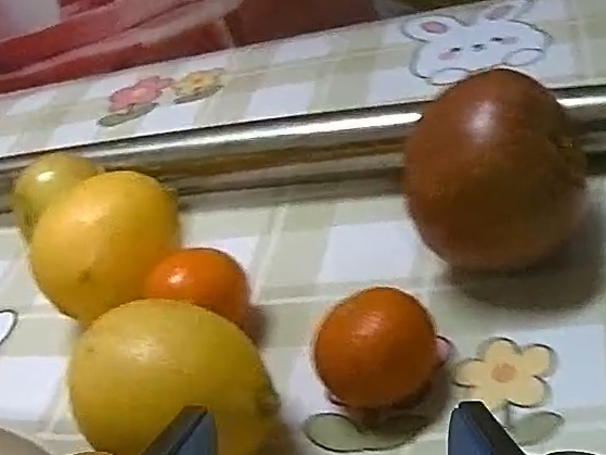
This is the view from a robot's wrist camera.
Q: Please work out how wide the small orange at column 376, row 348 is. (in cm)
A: roughly 3.7 cm
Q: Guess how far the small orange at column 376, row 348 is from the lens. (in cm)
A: roughly 22.7 cm
